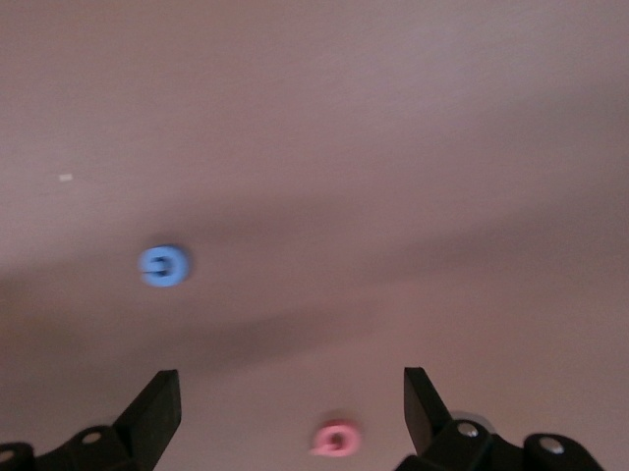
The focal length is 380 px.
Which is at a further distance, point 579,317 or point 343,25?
point 579,317

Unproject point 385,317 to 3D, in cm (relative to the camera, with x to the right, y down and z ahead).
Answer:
(5.4, 6.3, 29.6)

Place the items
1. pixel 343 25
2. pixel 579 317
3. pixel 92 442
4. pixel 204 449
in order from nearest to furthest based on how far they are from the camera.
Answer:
pixel 92 442 < pixel 343 25 < pixel 579 317 < pixel 204 449

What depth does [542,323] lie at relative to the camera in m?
0.298

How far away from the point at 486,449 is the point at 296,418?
9.84 inches

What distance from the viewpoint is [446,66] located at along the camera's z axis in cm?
25.3

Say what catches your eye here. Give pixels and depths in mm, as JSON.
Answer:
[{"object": "blue letter", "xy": [164, 265], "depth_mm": 281}, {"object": "pink letter", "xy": [336, 439], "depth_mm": 322}]

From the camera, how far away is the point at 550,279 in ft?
0.949

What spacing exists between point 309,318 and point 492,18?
245mm

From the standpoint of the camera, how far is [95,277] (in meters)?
0.287

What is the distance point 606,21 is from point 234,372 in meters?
0.364

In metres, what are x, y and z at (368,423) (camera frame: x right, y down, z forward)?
(0.043, 0.157, 0.319)

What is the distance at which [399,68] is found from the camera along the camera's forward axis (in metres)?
0.253

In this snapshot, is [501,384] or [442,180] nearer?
[442,180]

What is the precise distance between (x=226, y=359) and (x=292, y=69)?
0.224 metres

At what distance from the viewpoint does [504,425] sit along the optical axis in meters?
0.320

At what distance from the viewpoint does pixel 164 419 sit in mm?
133

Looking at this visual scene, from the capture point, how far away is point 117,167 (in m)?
0.267
